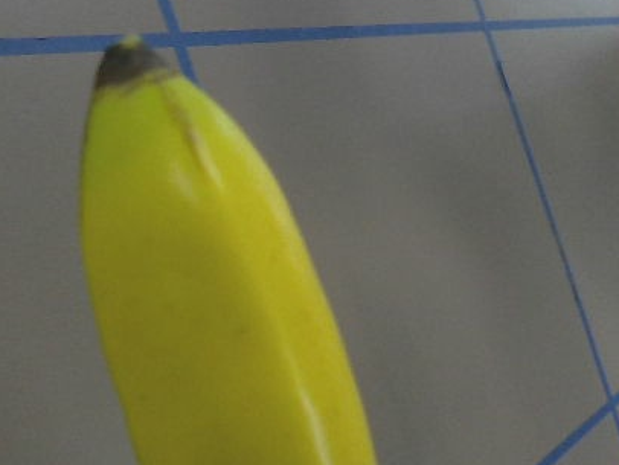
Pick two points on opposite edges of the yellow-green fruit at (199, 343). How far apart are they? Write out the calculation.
Actual size ~ 3.7 cm
Edge pixels: (111, 368), (328, 307)
Apparent size = sqrt((328 - 111)**2 + (368 - 307)**2) = 225 px
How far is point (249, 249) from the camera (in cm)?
10.9
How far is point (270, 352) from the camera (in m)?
0.11
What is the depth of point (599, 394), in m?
0.63
